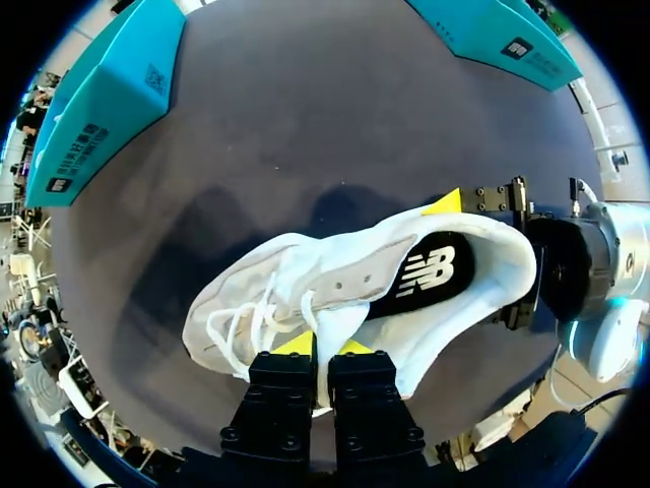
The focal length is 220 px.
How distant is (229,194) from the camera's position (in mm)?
194

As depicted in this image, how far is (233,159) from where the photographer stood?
191 millimetres

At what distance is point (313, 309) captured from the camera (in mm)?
112

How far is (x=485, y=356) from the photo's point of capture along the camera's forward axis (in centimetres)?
21.1

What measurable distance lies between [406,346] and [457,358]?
16.8 centimetres

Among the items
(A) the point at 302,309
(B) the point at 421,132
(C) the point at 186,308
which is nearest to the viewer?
(A) the point at 302,309

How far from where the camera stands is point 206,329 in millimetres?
125

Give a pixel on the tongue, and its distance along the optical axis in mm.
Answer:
[317, 310], 111 mm

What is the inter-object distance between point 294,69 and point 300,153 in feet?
0.37

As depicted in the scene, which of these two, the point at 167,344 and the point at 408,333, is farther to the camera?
the point at 167,344

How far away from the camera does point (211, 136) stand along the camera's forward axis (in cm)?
18.8

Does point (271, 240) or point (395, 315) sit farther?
point (271, 240)

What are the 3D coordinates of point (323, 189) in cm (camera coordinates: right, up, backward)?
(0.0, 5.5, -19.4)

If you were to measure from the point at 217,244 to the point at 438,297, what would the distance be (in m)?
0.21

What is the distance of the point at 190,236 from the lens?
199mm

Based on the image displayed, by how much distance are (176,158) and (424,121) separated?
0.28m

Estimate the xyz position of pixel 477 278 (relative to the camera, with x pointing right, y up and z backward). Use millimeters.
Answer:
(130, -24, -146)

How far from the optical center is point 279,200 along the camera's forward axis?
195mm
